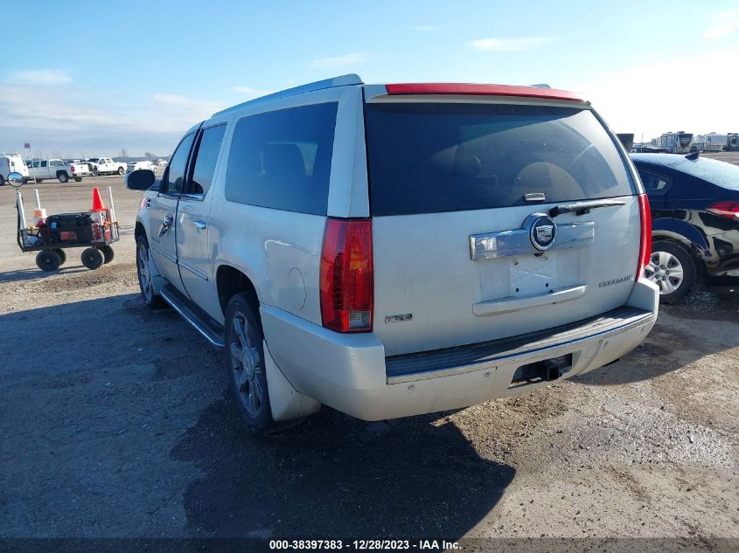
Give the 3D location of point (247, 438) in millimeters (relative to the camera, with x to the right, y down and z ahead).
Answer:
(-780, 1038, 3713)

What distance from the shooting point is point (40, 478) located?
3.31 m

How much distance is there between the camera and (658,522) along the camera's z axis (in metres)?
2.81

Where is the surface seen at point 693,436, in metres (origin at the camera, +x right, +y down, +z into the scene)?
(2.02, 1.00, 3.62)

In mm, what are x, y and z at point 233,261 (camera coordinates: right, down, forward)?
(-843, -92, 3600)

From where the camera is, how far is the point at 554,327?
3.17 meters

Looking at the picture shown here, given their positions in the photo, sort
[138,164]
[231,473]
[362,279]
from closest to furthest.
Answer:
[362,279], [231,473], [138,164]

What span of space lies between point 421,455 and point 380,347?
115 centimetres

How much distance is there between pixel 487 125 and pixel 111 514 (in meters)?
2.80

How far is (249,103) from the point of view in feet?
13.3

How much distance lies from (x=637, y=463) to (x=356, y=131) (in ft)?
8.05

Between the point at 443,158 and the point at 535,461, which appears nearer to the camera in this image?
the point at 443,158

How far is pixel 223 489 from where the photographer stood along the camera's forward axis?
10.3ft

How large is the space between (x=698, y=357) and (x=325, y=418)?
3.25 metres

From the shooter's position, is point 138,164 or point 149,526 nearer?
point 149,526

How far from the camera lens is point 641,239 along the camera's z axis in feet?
11.3

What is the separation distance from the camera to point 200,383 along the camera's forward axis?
454 centimetres

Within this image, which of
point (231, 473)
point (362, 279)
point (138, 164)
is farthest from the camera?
point (138, 164)

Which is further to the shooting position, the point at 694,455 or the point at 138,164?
the point at 138,164

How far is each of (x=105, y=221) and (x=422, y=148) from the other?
790cm

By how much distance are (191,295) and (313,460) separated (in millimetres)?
2244

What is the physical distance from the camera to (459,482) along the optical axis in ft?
10.4

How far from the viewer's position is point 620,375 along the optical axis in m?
4.59
